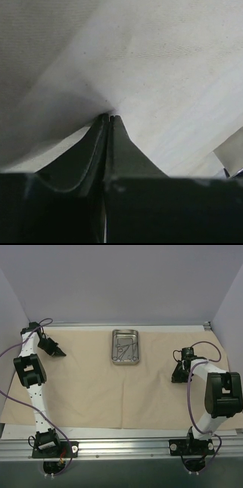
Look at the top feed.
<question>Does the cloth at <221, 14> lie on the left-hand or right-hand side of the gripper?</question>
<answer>right</answer>
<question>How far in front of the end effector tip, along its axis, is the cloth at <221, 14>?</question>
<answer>~0.023 m</answer>
